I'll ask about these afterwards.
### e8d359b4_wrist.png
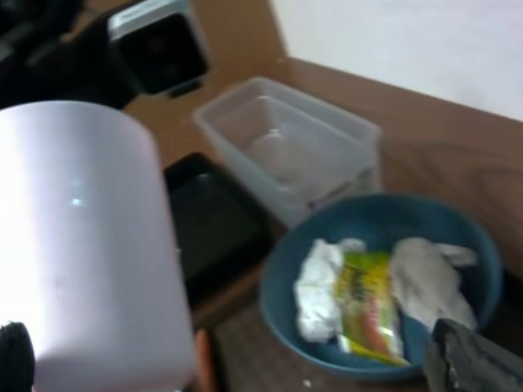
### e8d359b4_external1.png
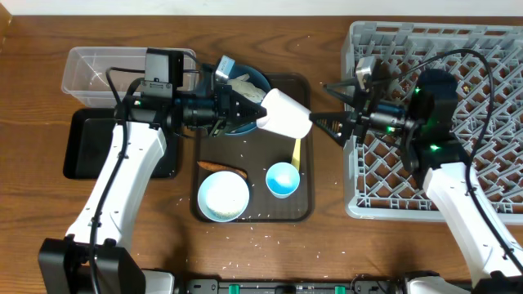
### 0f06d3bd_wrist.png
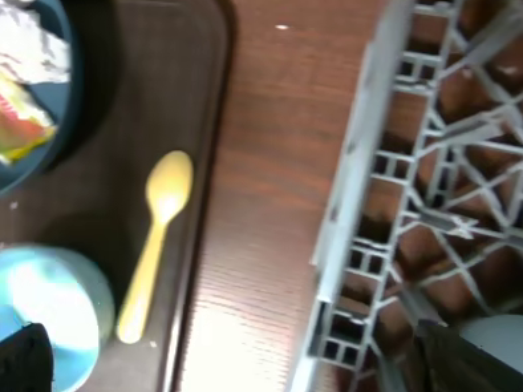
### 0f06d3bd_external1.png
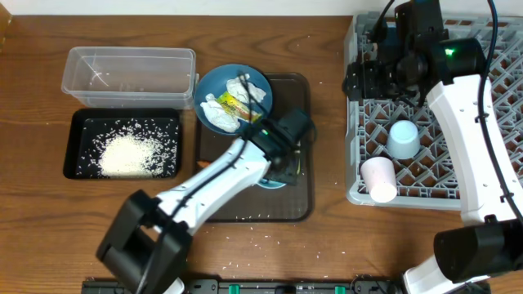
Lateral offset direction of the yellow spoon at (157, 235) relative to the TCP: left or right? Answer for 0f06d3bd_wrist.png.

left

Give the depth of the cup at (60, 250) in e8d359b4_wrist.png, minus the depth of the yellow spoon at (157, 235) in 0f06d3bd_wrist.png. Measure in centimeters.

-22.1 centimetres

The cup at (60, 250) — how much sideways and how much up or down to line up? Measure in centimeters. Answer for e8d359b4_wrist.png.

4.5 centimetres to the left; 0.8 centimetres up

